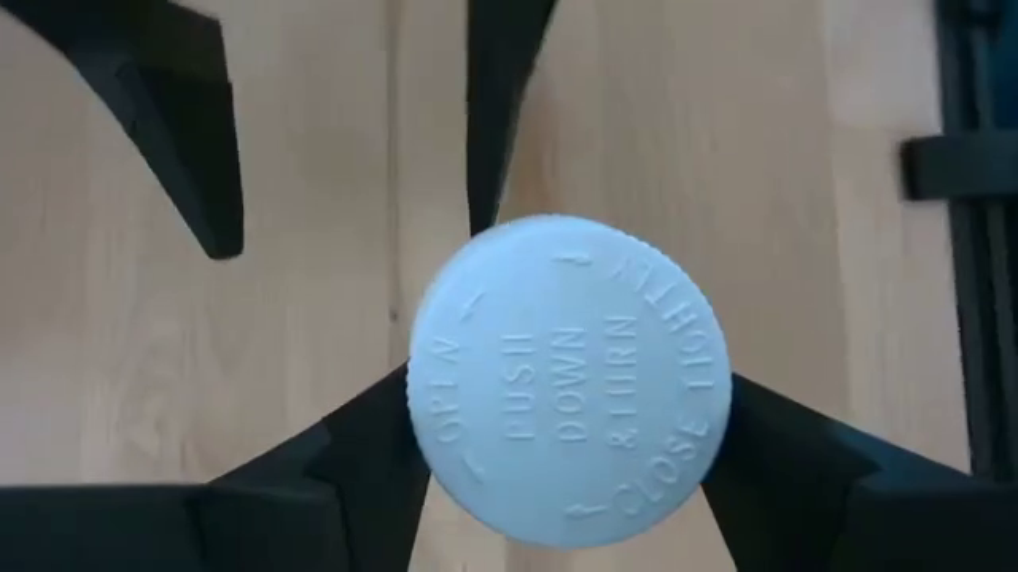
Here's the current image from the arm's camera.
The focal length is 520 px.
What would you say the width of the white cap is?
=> approx. 52 mm
